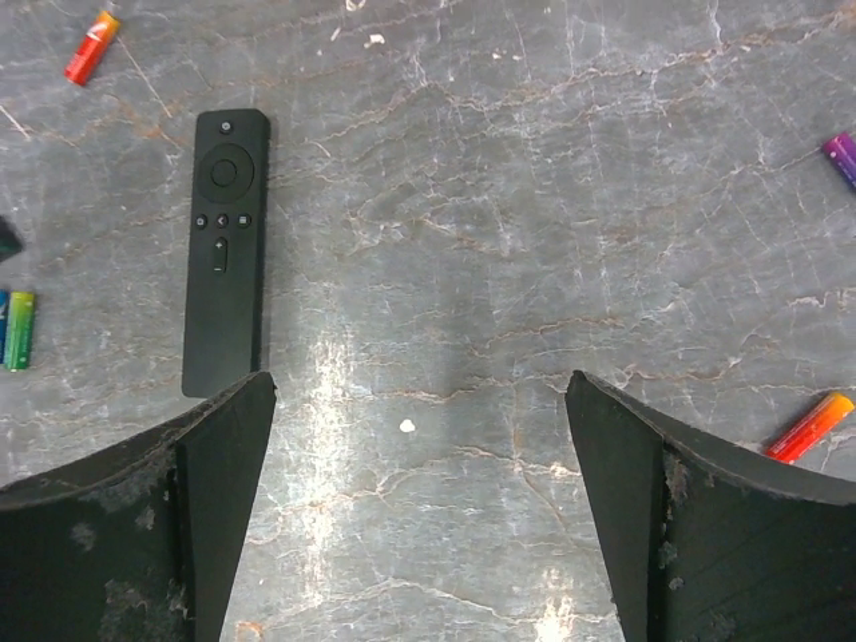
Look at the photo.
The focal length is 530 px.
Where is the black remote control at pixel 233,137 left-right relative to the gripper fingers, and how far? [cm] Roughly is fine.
10 cm to the left.
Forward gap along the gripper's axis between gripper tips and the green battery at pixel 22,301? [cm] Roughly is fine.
About 11 cm along the axis.
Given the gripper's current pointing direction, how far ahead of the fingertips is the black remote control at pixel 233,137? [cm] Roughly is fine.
About 17 cm.
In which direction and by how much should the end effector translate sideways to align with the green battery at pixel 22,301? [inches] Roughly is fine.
9 in to the left, roughly.
